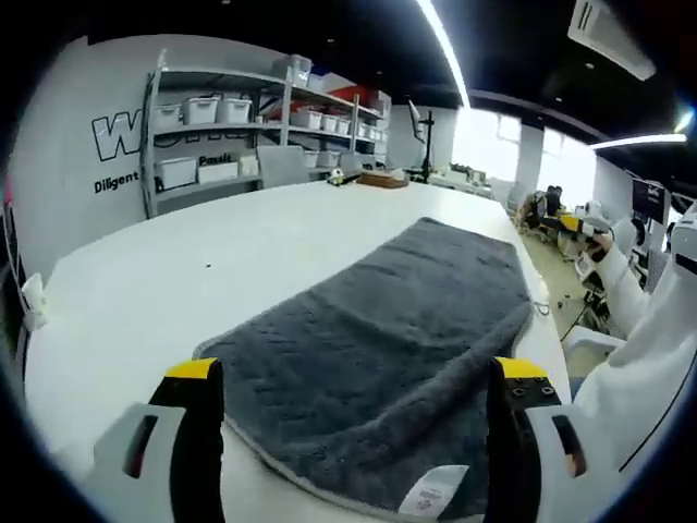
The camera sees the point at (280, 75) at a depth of 207 centimeters.
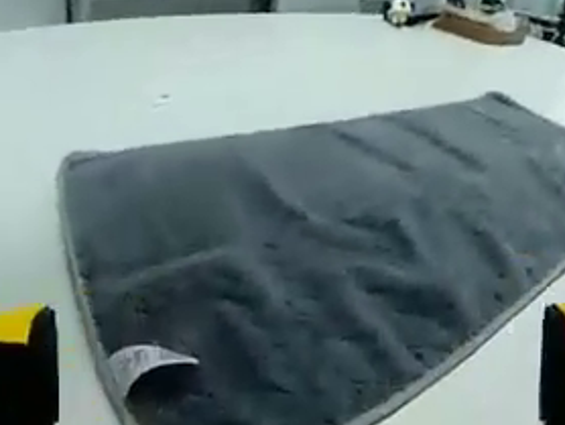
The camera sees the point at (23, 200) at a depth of 34 centimeters.
